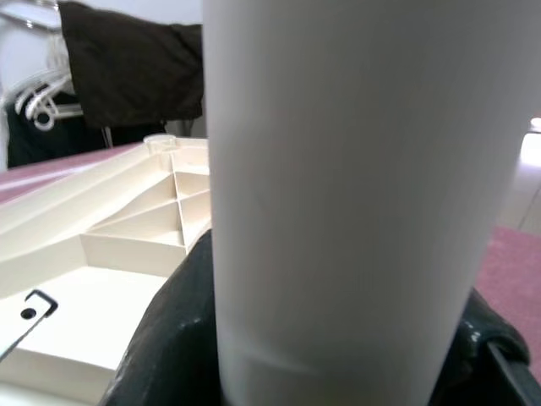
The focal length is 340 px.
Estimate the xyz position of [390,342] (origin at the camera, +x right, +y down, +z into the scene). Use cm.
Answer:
(2.1, 2.6, 6.1)

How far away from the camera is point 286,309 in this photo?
60 millimetres

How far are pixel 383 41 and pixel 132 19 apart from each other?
90.5 centimetres

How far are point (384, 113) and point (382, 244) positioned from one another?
2.0 cm

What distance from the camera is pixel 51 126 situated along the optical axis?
76.5 cm

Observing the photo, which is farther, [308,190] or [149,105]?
[149,105]

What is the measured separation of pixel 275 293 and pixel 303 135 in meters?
0.028

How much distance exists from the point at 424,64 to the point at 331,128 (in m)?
0.015

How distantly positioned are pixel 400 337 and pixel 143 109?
876 mm

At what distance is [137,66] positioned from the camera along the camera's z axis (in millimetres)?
803

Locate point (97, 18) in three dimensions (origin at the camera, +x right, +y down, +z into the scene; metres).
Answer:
(-0.386, -0.396, 0.745)

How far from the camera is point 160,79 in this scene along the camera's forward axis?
84.0 cm

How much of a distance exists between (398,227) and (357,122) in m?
0.018

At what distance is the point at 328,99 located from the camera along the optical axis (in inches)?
1.89

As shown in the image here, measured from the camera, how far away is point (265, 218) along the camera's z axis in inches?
2.24

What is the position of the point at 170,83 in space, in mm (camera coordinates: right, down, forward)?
(-260, -291, 858)

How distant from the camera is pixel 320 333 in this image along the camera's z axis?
2.38 inches

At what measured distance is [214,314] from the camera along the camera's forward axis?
6.3 cm

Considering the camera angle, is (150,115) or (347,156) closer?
(347,156)

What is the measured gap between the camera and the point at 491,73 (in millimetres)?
46
